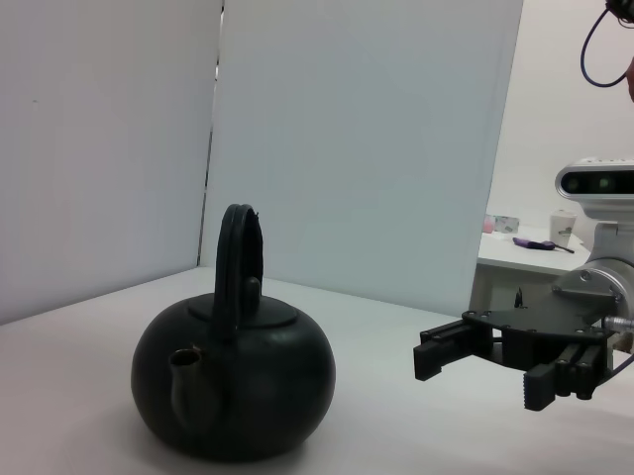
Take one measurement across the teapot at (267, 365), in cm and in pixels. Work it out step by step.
Physical size: about 12.2 cm
Edges: (175, 303), (328, 406)
Apparent size = sqrt((328 - 175)^2 + (406 - 303)^2) = 184 px
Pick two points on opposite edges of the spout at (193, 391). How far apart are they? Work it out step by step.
Physical size: about 2.3 cm
Edges: (172, 392), (216, 390)
Apparent size = sqrt((216 - 172)^2 + (392 - 390)^2) = 44 px
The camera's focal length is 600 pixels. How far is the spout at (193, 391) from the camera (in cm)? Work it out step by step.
Distance from the camera = focal length * physical size / apparent size = 600 * 2.3 / 44 = 31.4 cm
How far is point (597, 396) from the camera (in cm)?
57.2
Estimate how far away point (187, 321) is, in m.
0.38
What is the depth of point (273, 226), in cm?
88.1
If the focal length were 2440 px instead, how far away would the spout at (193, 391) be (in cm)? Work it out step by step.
Distance from the camera = focal length * physical size / apparent size = 2440 * 2.3 / 44 = 127.5 cm
